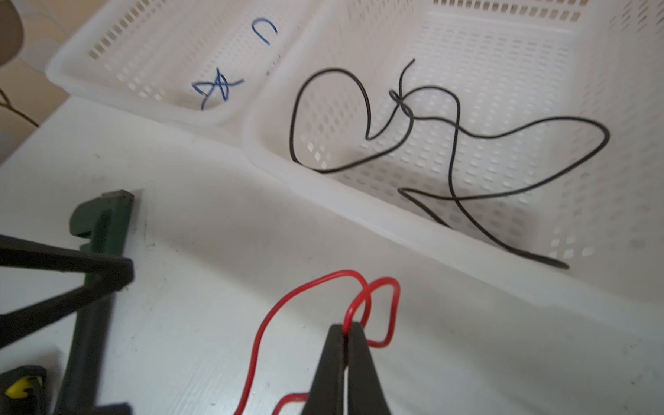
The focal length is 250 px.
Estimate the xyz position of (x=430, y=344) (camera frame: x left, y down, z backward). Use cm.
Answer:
(-7.7, 10.0, -19.6)

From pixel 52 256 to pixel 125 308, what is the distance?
0.531 ft

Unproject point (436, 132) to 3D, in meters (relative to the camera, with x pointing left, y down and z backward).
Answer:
(-0.112, -0.075, -0.256)

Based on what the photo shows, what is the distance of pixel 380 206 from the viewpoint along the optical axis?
13.6 centimetres

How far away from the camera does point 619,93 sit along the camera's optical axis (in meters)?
0.178

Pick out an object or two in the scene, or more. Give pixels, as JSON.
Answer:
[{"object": "black cable", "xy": [293, 134]}]

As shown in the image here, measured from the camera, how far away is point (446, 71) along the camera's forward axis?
0.925 ft

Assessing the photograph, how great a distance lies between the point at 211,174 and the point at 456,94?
0.300 metres

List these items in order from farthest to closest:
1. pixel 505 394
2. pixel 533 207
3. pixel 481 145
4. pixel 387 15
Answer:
pixel 387 15 > pixel 481 145 > pixel 533 207 > pixel 505 394

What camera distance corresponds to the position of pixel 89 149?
37.8 centimetres

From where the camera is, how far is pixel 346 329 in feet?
0.290

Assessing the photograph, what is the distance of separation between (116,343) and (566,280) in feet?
1.167

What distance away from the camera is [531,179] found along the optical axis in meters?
0.217

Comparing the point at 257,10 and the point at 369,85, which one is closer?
the point at 369,85

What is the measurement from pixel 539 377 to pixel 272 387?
19.9cm

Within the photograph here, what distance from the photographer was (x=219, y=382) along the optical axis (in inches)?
8.77

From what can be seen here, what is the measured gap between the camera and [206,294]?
25.4 cm

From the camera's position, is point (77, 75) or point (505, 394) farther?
point (77, 75)
